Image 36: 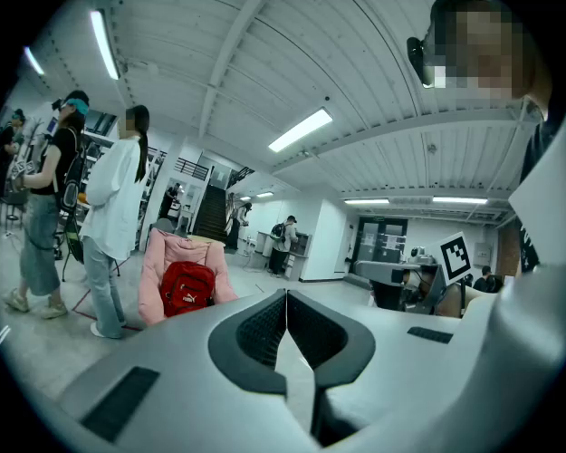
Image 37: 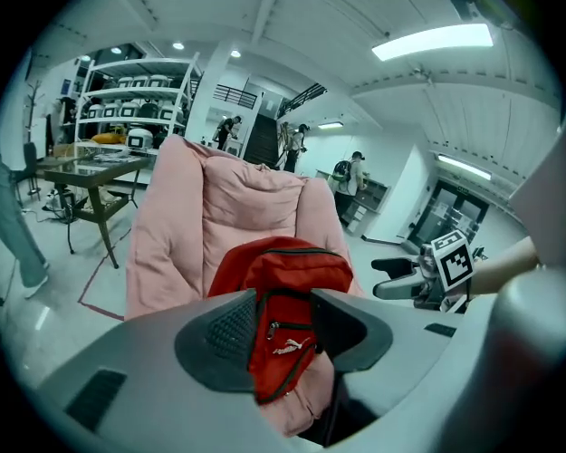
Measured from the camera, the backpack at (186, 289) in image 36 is 73 centimetres away.
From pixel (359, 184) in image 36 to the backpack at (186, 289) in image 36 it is 408 centimetres.
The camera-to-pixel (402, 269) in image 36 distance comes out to 15 centimetres.
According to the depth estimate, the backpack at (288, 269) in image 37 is 25 centimetres from the camera.
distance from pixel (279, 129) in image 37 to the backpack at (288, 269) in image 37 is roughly 633 centimetres
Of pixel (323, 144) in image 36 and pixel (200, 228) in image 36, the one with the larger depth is pixel (200, 228) in image 36.
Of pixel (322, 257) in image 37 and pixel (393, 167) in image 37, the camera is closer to pixel (322, 257) in image 37.
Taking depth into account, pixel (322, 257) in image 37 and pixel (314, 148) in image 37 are 542 centimetres apart.
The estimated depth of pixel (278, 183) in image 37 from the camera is 47 centimetres.
